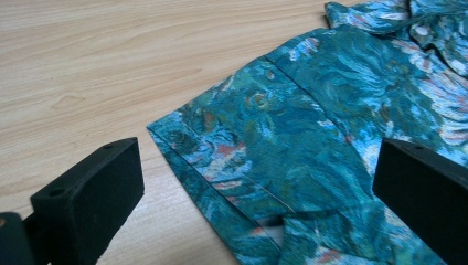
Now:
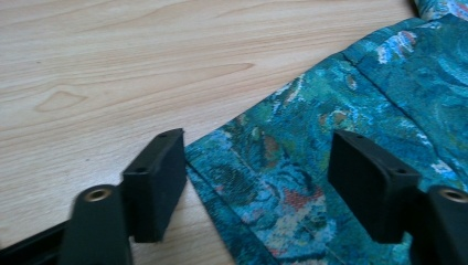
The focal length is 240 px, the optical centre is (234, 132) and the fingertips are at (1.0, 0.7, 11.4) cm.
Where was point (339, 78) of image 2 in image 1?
[260, 73]
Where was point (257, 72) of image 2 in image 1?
[204, 74]
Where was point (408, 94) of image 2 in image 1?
[310, 79]
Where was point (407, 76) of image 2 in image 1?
[311, 68]
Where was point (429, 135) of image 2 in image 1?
[321, 104]
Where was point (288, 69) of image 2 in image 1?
[227, 70]
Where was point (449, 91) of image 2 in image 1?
[340, 75]
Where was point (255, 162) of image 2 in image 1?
[198, 128]
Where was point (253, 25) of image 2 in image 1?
[203, 43]
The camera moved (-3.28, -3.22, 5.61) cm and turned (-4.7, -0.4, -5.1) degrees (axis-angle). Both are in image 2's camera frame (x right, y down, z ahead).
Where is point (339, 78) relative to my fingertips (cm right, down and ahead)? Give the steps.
In image 1: (260, 73)
Lens distortion: small
Without the rotation = (260, 73) rotated by (4.7, 0.4, 5.1) degrees = (268, 54)
Shift in x = 268 - 339 = -71 px
Pixels from centre = 268 - 234 = 34 px
Depth = (focal length * move right - pixels from centre * move ahead) / shift = (240 * (-3.28) - 34 * 5.61) / (-71) = (-787.2 - 190.74) / (-71) = -977.94 / (-71) = 13.8 cm
Right of the camera = (x - centre x) * depth / focal length = (339 - 234) * 13.8 / 240 = 6.0 cm
Down from the camera = (y - centre y) * depth / focal length = (78 - 132) * 13.8 / 240 = -3.1 cm
Offset = (right, down, depth) - fingertips = (6.0, -3.1, 13.8) - (1.0, 0.7, 11.4) = (5.0, -3.8, 2.4) cm
Between the fingers? no
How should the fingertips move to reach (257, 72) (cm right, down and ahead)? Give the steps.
In image 1: (204, 74)
Lens distortion: small
Without the rotation = (204, 74) rotated by (4.7, 0.4, 5.1) degrees = (211, 50)
Shift in x = 211 - 257 = -46 px
Pixels from centre = 211 - 234 = -23 px
Depth = (focal length * move right - pixels from centre * move ahead) / shift = (240 * (-3.28) - (-23) * 5.61) / (-46) = (-787.2 - (-129.03)) / (-46) = -658.17 / (-46) = 14.3 cm
Right of the camera = (x - centre x) * depth / focal length = (257 - 234) * 14.3 / 240 = 1.4 cm
Down from the camera = (y - centre y) * depth / focal length = (72 - 132) * 14.3 / 240 = -3.6 cm
Offset = (right, down, depth) - fingertips = (1.4, -3.6, 14.3) - (1.0, 0.7, 11.4) = (0.4, -4.3, 2.9) cm
Between the fingers? no
